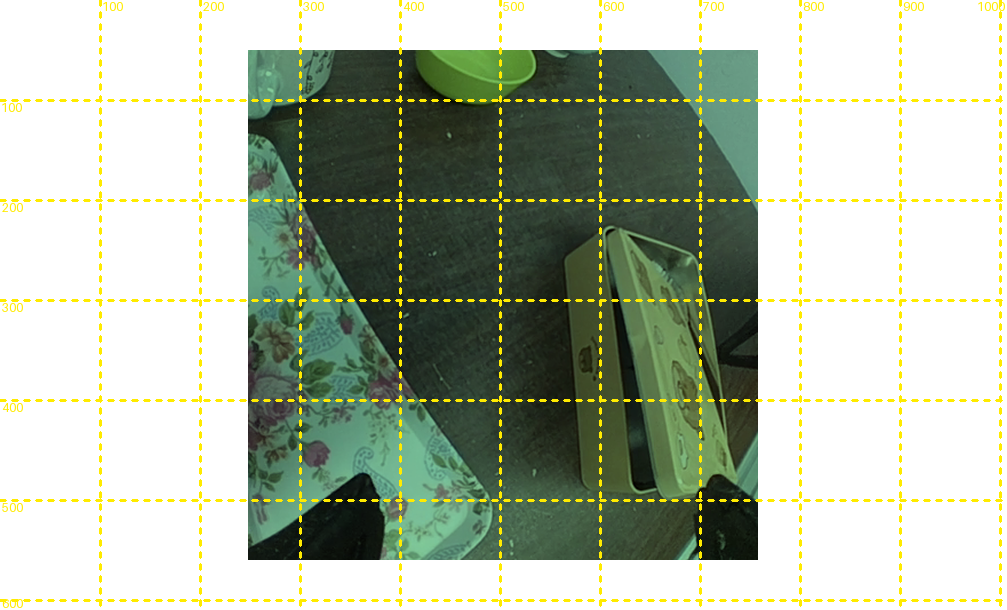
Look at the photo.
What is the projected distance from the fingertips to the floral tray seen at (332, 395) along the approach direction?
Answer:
~8.6 cm.
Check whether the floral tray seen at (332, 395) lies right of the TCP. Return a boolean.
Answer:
False
